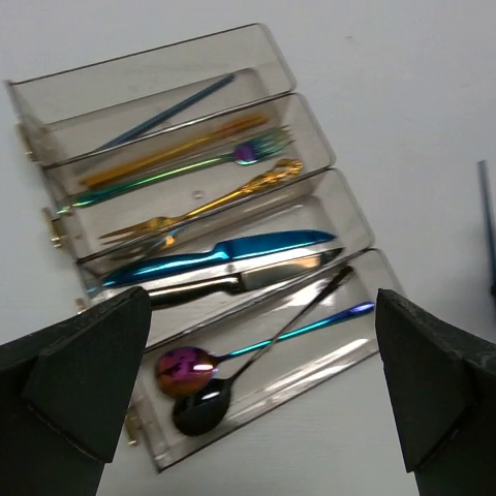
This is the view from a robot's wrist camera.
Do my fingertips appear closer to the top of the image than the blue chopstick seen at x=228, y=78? No.
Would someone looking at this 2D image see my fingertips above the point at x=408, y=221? No.
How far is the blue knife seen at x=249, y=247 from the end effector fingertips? 23cm.
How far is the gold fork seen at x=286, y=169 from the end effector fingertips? 28cm.
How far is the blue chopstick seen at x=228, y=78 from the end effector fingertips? 34cm.
